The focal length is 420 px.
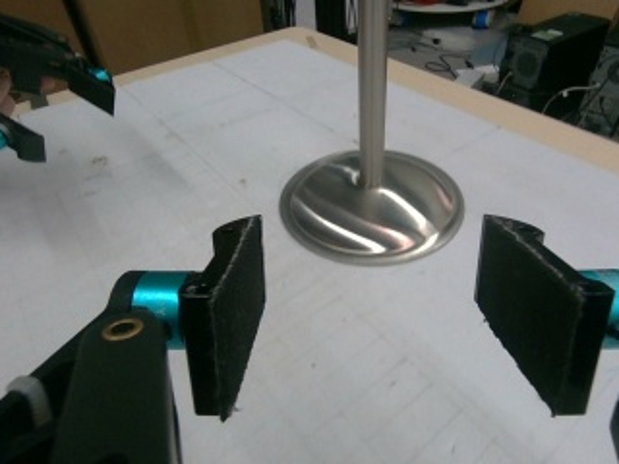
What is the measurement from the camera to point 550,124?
0.43m

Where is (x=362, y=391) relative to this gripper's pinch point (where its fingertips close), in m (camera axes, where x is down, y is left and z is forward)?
(0.078, -0.014, 0.109)

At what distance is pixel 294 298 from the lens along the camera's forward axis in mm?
272

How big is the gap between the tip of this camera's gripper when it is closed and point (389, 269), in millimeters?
177

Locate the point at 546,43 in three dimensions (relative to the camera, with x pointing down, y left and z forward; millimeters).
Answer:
(-650, -816, 1401)

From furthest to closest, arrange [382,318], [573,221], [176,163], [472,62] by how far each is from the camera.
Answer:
[472,62], [176,163], [573,221], [382,318]

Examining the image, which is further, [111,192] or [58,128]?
[58,128]

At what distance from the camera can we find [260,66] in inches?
23.02

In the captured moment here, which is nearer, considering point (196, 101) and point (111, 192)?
point (111, 192)

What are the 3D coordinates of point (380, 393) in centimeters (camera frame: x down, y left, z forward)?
(8.5, -3.7, 21.9)

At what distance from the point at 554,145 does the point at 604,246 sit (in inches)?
5.80

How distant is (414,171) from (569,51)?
5.002 ft

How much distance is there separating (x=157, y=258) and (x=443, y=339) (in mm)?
205

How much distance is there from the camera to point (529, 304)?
80 mm

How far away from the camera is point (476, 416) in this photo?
206 mm

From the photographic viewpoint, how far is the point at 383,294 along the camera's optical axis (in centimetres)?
26.8

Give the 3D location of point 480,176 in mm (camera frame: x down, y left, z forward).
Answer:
(-48, -147, 355)

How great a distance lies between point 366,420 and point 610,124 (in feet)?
5.84

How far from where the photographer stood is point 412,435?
20.2 centimetres

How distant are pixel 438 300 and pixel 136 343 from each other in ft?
0.74

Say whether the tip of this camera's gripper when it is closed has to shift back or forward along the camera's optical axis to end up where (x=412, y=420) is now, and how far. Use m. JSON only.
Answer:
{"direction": "forward", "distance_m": 0.095}

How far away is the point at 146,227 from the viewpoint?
1.109 ft

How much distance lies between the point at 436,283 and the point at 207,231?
17.4 cm

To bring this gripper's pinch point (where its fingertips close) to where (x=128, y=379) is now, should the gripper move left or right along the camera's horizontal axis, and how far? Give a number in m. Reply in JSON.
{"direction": "left", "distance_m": 0.037}

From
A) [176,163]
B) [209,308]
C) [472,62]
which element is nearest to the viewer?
[209,308]

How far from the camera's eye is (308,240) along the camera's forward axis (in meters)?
0.31
